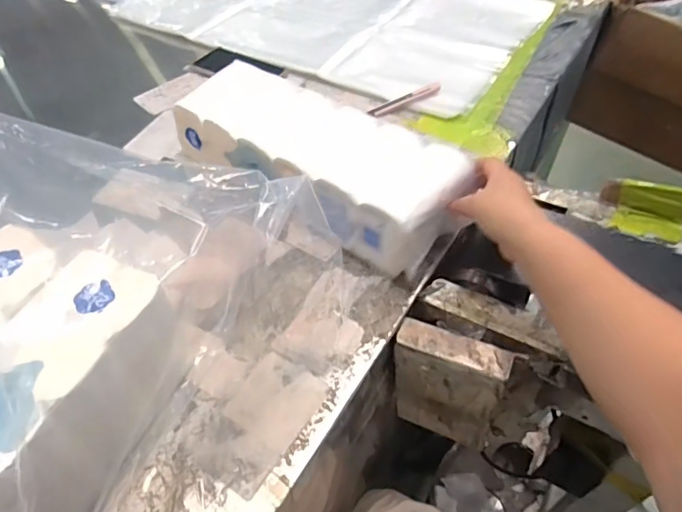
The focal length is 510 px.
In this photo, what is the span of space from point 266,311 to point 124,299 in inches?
7.14

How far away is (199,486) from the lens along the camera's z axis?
0.424 metres

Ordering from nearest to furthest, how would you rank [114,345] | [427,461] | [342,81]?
[114,345], [342,81], [427,461]

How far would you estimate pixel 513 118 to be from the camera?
77.0cm

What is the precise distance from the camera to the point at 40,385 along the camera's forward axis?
34.4 cm

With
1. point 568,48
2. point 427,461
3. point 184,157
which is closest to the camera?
point 184,157

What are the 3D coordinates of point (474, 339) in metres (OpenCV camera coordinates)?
(0.137, 0.087, 0.545)

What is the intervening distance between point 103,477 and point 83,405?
0.324 ft

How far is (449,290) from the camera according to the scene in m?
0.557

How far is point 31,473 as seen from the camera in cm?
30.8

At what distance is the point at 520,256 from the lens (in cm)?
48.9

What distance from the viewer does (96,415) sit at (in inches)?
15.36

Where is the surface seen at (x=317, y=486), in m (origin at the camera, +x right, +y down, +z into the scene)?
(-0.034, 0.312, 0.680)

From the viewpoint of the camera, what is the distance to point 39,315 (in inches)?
15.21

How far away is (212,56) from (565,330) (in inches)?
29.36

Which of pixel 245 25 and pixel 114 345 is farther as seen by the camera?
pixel 245 25

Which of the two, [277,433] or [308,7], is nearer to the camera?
[277,433]

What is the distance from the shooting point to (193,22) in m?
0.983

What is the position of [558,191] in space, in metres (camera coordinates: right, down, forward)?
(0.265, -0.079, 0.659)

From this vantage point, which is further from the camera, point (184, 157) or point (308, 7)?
point (308, 7)

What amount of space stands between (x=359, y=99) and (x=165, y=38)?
0.435m

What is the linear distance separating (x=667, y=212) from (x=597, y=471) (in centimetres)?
30.7

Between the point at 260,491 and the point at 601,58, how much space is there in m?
1.110
